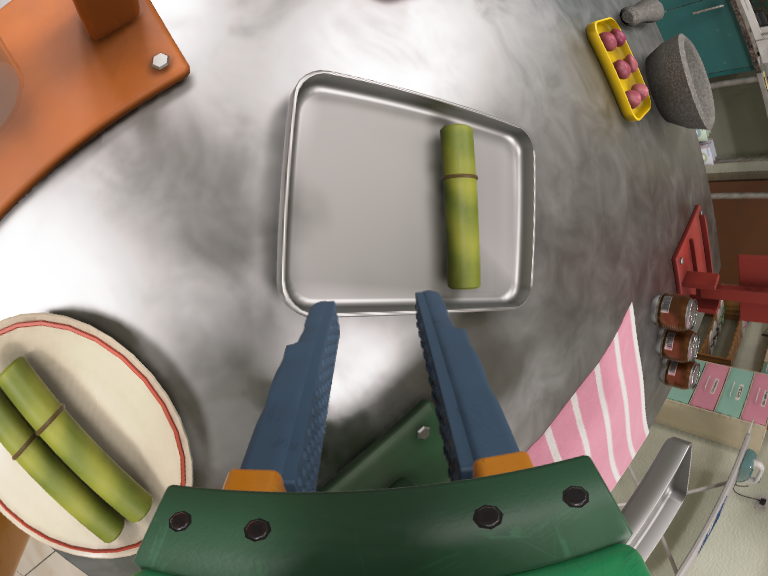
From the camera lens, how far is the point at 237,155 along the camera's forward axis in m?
0.201

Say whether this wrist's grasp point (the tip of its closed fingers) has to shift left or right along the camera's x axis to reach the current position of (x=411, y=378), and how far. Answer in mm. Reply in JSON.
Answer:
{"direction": "right", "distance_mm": 23}

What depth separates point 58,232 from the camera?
0.514ft

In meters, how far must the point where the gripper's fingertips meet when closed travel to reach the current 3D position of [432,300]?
0.028

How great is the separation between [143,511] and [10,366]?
110 mm

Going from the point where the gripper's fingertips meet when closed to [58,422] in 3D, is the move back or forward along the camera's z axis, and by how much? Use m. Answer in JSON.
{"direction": "back", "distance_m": 0.029}

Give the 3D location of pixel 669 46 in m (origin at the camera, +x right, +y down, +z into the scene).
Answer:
(0.431, -0.365, 0.367)

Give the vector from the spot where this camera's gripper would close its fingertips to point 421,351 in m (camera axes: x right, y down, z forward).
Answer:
(0.031, 0.035, 0.103)

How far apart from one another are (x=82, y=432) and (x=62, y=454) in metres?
0.019

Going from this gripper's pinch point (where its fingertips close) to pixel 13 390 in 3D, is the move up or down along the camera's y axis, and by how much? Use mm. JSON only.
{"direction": "down", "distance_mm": 42}

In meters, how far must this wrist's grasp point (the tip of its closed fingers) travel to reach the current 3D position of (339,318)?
0.077

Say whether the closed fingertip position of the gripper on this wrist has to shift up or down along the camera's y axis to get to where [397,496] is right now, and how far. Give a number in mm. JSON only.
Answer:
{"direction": "down", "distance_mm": 23}

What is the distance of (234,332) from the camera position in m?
0.211

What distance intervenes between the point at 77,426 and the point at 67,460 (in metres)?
0.021

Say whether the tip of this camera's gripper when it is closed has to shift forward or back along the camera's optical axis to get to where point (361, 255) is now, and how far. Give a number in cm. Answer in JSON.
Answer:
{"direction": "forward", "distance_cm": 7.2}

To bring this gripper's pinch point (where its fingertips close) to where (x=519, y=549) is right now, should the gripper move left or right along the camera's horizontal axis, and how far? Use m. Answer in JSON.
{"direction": "right", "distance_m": 0.023}

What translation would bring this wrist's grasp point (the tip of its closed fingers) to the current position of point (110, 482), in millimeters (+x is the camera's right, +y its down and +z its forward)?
(-149, 97, -17)

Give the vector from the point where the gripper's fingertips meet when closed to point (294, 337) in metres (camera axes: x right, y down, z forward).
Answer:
(-0.052, 0.020, 0.060)

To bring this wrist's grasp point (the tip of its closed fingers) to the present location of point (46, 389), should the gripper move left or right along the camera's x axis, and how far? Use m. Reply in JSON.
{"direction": "left", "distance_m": 0.181}

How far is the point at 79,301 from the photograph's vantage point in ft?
0.545
